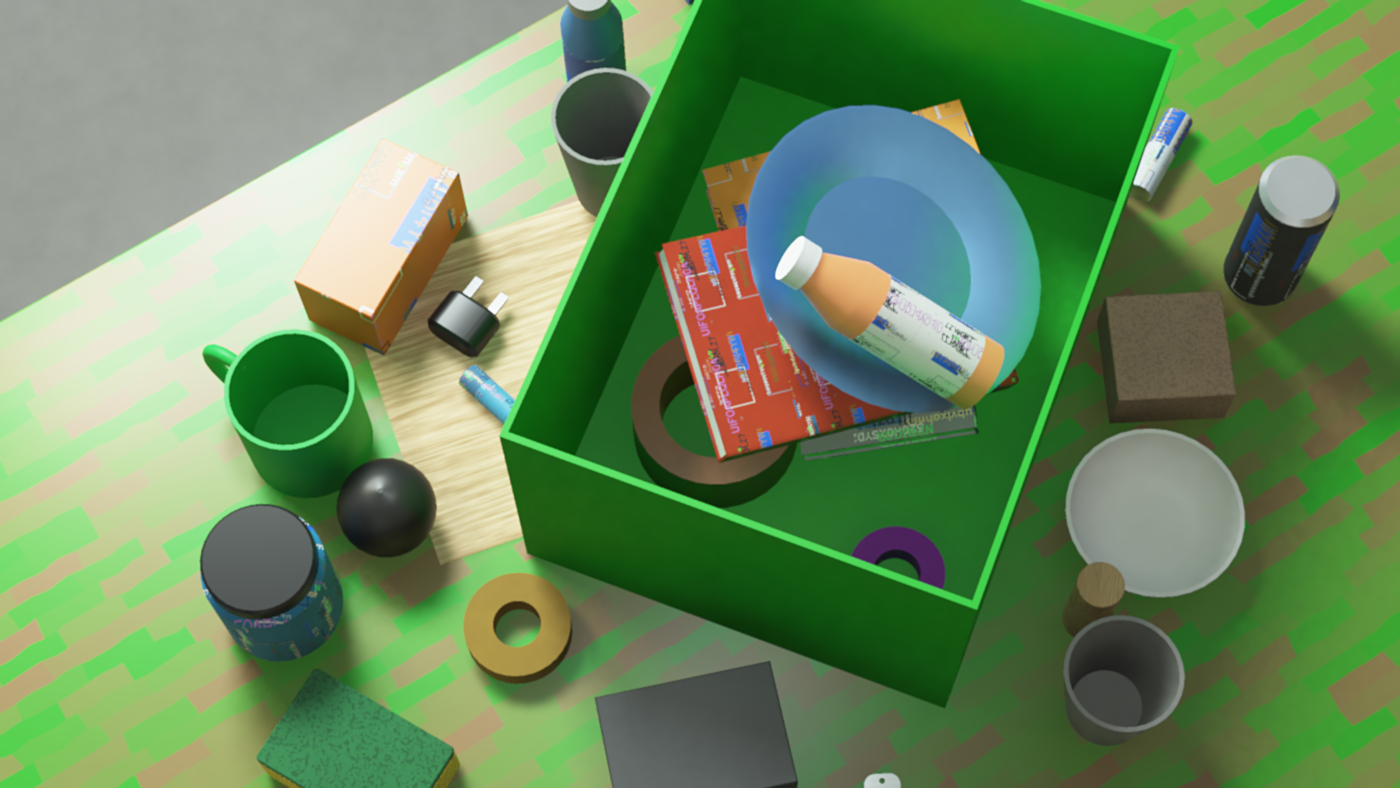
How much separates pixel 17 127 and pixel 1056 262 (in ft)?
4.668

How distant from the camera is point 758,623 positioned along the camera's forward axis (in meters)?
1.591

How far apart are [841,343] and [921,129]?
16.7 centimetres

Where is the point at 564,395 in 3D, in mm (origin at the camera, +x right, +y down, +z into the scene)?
(-88, 1, 1568)

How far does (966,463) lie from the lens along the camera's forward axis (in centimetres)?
166.7

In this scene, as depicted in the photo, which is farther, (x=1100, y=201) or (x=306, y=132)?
(x=306, y=132)

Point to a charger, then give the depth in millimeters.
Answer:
[466, 320], 1687 millimeters

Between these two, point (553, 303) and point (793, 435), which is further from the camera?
point (553, 303)

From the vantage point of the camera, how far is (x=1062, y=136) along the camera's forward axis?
66.46 inches

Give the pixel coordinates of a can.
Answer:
(1281, 230)

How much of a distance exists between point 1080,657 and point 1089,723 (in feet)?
0.175

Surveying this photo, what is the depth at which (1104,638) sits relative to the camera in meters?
1.565

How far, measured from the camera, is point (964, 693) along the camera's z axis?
160.9cm

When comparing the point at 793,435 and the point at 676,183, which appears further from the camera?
the point at 676,183

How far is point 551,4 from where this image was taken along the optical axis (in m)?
2.756

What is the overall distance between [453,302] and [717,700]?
1.150 feet

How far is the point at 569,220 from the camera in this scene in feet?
5.720

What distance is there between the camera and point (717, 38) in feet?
5.416

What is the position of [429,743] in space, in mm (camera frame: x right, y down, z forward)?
(-174, 224, 1558)
